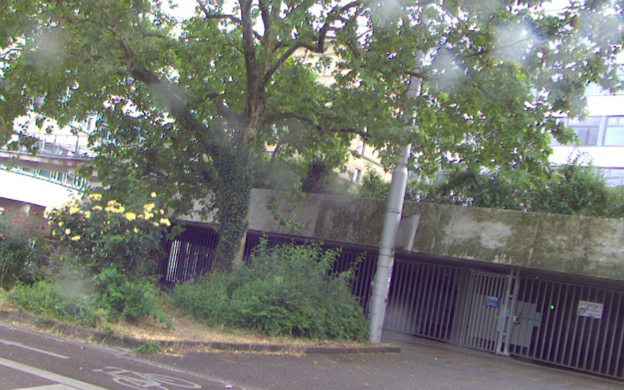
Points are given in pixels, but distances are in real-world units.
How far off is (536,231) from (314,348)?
8728 mm

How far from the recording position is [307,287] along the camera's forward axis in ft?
43.8

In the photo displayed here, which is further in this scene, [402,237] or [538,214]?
[538,214]

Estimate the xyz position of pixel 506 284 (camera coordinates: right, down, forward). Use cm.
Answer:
(571, 262, 1956)

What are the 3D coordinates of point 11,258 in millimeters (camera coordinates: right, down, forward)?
(-6199, 1234, 12336)

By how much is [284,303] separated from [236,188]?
424cm

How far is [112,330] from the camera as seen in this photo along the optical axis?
9369mm

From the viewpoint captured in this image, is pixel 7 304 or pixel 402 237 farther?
pixel 402 237

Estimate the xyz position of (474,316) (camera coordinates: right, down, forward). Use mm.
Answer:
(4952, 3624, 20006)

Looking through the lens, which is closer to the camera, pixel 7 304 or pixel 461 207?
pixel 7 304

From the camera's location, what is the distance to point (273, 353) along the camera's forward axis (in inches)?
447

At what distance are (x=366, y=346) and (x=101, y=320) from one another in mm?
6499

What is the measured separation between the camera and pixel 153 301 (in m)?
10.7

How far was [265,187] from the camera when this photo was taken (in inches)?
984

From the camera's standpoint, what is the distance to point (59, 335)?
9.51m

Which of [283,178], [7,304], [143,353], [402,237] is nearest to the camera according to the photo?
[143,353]

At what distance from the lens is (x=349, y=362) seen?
12293 mm

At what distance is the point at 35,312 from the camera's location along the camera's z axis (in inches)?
404

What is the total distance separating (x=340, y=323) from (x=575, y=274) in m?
7.28

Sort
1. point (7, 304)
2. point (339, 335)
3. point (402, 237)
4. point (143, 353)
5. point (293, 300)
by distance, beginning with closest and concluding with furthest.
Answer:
1. point (143, 353)
2. point (7, 304)
3. point (293, 300)
4. point (339, 335)
5. point (402, 237)

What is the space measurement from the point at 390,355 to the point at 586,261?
642 cm

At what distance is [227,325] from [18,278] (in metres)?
4.72

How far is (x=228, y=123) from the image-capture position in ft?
69.4
